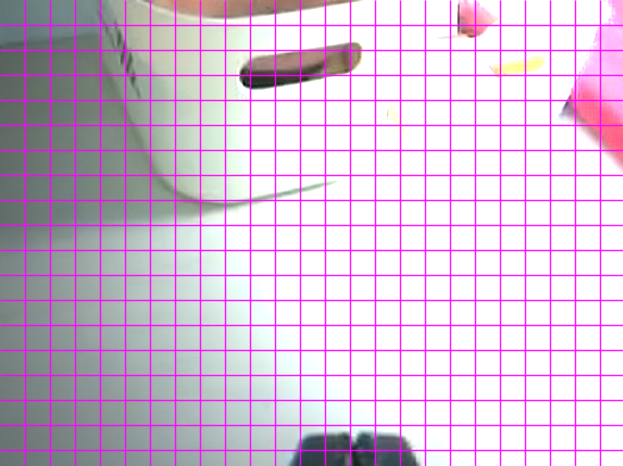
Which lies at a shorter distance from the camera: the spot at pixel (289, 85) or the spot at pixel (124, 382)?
the spot at pixel (124, 382)

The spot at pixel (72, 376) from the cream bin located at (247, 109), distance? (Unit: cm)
17.9 centimetres

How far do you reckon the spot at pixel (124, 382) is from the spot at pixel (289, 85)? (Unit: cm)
20.4 centimetres

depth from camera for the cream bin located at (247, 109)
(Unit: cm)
54.1 centimetres

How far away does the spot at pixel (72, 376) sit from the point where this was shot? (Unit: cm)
49.2 centimetres

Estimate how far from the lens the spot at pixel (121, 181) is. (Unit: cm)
61.2 centimetres

